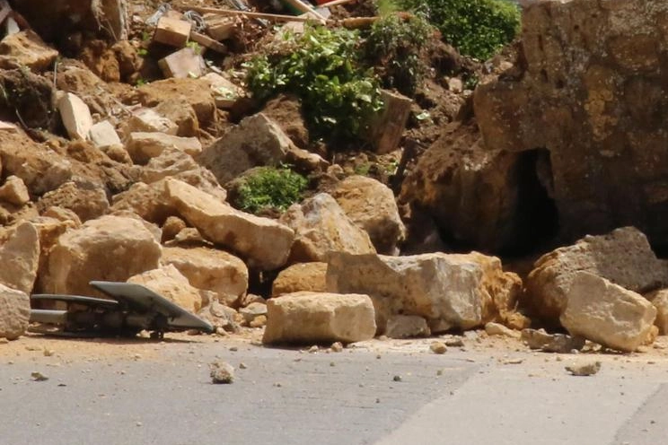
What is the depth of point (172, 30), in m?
24.059
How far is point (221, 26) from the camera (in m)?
25.149
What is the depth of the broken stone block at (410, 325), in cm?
1407.3
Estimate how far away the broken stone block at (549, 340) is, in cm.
1377.9
